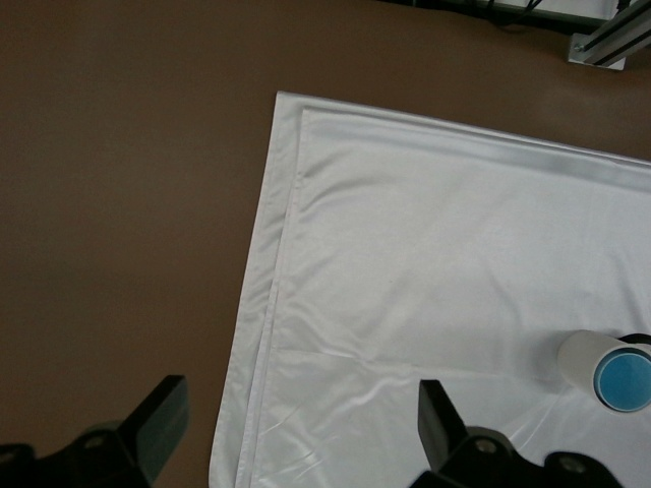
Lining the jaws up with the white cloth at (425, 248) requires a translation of 152 mm to the right and 25 mm up.
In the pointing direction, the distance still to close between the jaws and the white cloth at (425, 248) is 418 mm.
